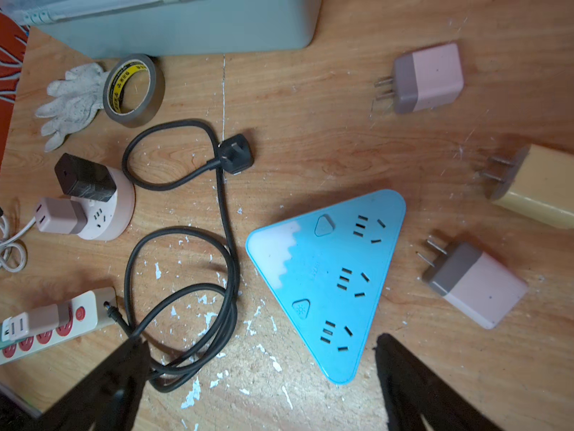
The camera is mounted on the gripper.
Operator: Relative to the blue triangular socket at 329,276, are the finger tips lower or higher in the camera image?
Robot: lower
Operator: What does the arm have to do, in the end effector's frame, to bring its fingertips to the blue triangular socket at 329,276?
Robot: right: 2.2 inches / down: 1.8 inches / forward: 3.7 inches
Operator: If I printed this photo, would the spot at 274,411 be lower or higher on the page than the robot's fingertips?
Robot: lower
